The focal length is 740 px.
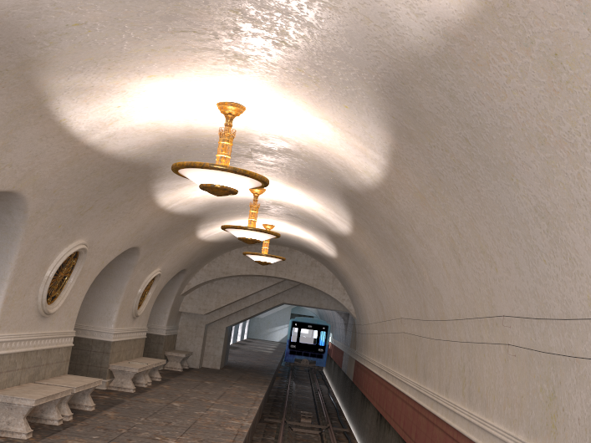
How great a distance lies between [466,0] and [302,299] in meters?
20.9

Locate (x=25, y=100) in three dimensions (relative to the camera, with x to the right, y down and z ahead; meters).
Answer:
(-2.32, -1.04, 6.52)

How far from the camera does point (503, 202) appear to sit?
5095 mm

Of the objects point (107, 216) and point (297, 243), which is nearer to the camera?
point (107, 216)

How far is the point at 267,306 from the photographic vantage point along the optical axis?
24230 millimetres

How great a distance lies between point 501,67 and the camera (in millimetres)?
3871

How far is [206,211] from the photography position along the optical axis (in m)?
14.6

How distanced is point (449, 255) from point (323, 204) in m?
4.70

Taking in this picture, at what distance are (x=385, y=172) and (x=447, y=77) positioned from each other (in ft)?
9.95

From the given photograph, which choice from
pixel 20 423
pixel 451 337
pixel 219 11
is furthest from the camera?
pixel 20 423

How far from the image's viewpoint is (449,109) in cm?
490

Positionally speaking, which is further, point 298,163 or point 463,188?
point 298,163

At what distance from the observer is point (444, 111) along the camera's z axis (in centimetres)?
499

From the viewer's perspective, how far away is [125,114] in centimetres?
780

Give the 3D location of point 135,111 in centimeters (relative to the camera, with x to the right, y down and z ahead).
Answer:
(-165, -113, 777)

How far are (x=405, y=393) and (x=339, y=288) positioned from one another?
10.3m

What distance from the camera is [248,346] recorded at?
1712 inches

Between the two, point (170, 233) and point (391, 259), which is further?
point (170, 233)

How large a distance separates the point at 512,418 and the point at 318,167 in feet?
14.6

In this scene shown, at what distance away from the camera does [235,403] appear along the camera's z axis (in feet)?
51.2

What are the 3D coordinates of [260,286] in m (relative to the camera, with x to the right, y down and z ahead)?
(-1.08, 1.99, 22.76)

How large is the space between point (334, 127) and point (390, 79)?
2066 mm

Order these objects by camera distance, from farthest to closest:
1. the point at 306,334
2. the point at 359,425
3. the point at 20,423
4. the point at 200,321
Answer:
the point at 306,334 → the point at 200,321 → the point at 359,425 → the point at 20,423
